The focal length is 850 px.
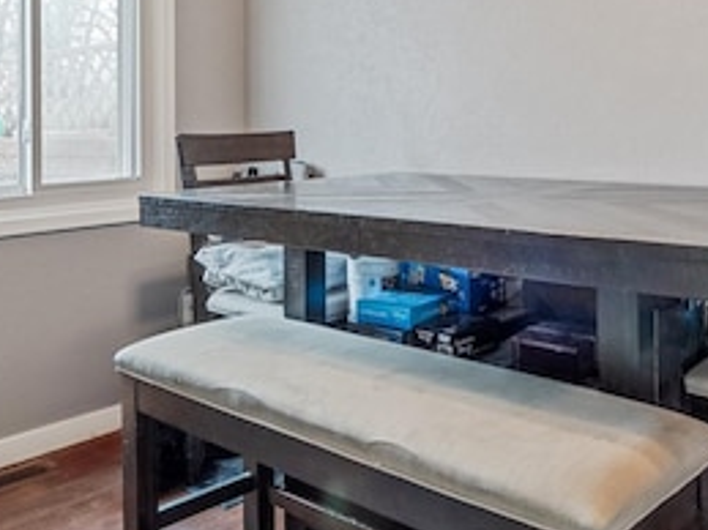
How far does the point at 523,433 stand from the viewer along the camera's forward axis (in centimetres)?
130

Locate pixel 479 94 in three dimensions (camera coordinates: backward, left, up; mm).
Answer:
(-2593, -393, 541)

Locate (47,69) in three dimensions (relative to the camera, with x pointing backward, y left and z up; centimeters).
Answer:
(-272, 101, 65)

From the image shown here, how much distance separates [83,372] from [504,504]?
1.99 meters

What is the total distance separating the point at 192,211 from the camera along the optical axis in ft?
5.66

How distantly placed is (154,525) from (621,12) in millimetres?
1743

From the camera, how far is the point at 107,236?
114 inches

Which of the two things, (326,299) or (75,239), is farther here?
(75,239)

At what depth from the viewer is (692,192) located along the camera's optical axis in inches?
79.3

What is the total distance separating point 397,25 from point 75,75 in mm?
1102

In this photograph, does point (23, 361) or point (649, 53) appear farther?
point (23, 361)

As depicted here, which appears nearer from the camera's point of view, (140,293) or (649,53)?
(649,53)

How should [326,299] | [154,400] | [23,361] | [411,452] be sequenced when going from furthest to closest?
[23,361] > [326,299] > [154,400] > [411,452]

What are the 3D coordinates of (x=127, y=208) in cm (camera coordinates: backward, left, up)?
(-292, 78, 21)

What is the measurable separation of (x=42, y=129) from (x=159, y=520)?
1.40 meters

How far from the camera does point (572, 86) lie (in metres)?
2.39

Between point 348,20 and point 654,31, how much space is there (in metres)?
1.10

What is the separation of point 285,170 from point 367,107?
0.36m

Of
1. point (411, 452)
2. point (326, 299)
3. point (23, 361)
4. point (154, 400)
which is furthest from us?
point (23, 361)

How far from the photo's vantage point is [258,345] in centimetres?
177

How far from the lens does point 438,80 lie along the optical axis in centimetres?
269

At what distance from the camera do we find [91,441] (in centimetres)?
291

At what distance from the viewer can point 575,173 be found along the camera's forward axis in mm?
2420
